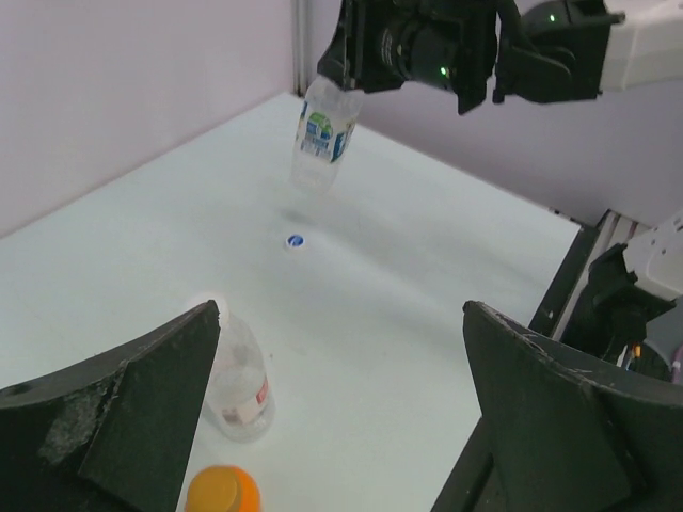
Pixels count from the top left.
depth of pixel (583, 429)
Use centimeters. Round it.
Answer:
7
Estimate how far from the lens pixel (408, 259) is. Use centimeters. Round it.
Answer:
66
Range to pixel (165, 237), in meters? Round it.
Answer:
0.66
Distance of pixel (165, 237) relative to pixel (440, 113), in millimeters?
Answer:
589
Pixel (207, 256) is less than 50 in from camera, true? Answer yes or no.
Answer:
Yes
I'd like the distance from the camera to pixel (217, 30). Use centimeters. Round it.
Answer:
79
